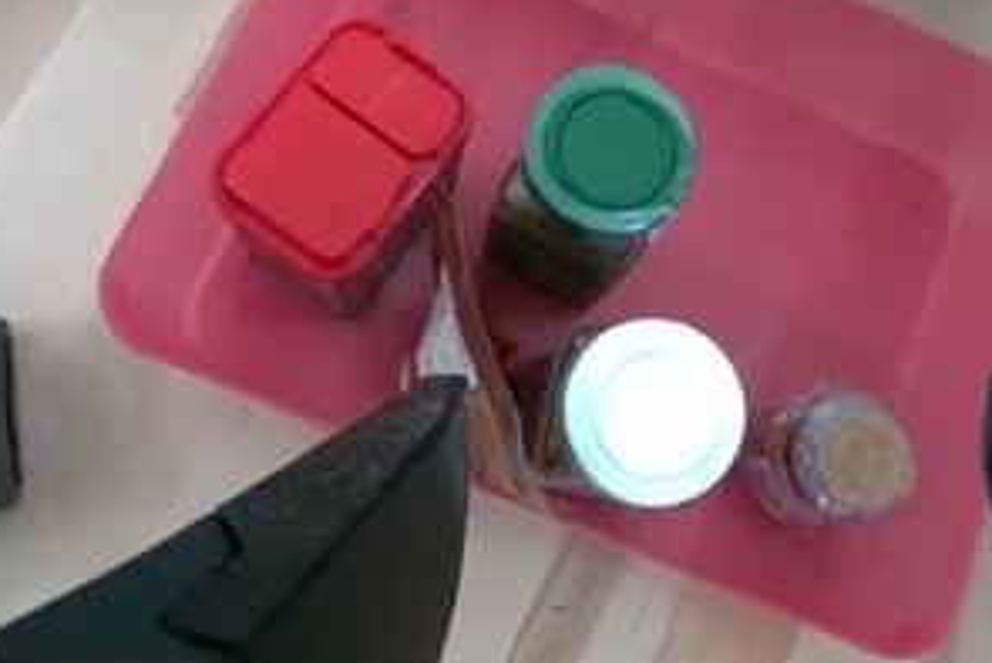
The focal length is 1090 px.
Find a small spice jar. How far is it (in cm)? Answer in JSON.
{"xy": [832, 456], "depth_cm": 32.0}
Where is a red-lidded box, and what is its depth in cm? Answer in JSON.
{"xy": [337, 166], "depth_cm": 28.4}
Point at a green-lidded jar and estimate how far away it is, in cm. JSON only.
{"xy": [600, 180], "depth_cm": 27.1}
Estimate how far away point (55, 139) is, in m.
0.35
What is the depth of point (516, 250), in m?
0.33
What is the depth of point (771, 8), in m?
0.37
